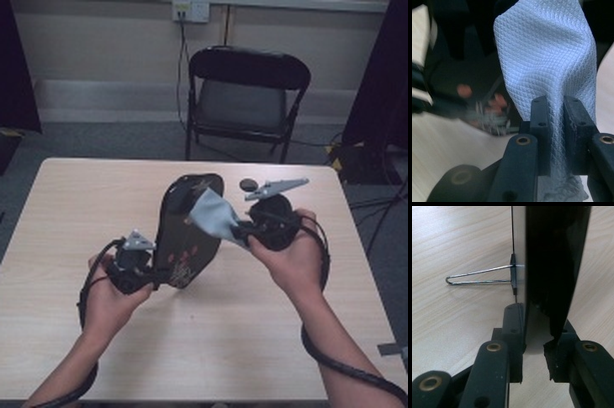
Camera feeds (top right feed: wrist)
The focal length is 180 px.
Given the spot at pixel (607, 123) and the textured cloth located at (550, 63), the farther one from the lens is the spot at pixel (607, 123).
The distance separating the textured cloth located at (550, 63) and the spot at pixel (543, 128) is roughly 1.7 inches.
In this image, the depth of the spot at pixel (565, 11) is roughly 4.0 inches.
